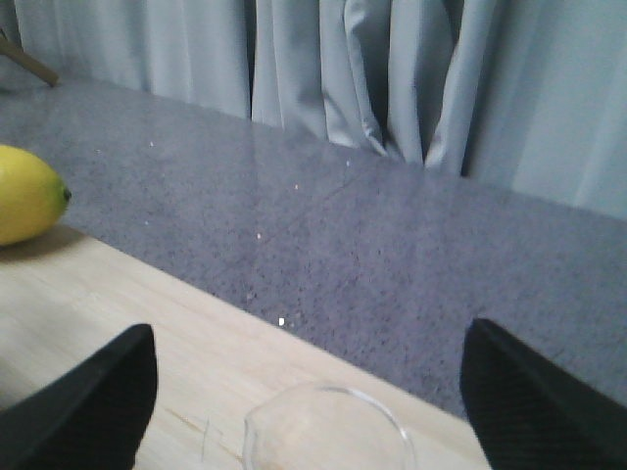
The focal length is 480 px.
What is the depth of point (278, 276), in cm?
33.8
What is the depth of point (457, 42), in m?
0.476
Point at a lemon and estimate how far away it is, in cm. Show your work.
Pixel: (35, 196)
Endpoints: (35, 156), (35, 235)
Size in pixels = 235 - 156 = 79 px
Physical size: about 5.0 cm
Distance = focal length * physical size / size in pixels = 480 * 5.0 / 79 = 30.4 cm
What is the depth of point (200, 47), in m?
0.637
